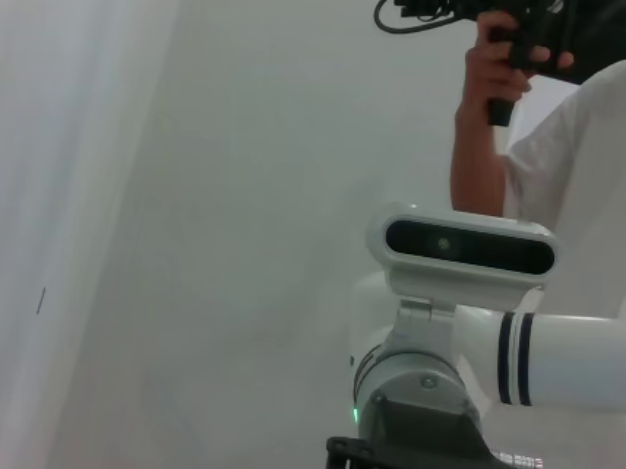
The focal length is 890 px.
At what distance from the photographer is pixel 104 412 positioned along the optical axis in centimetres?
167.5

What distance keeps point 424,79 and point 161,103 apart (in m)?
0.506

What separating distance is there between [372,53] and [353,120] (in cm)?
13.3

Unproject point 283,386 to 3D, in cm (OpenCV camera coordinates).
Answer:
(-5.7, 29.3, 170.6)

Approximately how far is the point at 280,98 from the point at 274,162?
12.4 cm

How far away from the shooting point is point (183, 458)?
5.535 ft

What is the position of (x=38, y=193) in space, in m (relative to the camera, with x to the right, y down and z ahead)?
(-0.360, -0.054, 1.151)

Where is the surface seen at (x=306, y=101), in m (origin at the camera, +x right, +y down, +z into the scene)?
(-0.013, -0.256, 1.719)

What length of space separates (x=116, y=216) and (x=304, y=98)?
0.426m

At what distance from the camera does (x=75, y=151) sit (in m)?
1.269

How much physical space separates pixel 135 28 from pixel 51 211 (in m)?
0.353

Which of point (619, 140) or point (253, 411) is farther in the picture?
point (253, 411)

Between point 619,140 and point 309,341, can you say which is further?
point 309,341

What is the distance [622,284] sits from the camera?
94.7 centimetres

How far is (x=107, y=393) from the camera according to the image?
1.676 m

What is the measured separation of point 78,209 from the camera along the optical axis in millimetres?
1365

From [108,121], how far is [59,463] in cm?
68.8

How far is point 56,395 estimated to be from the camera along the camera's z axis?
5.163 ft

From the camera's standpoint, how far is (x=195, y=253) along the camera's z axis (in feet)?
5.566

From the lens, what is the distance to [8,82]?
3.099 feet
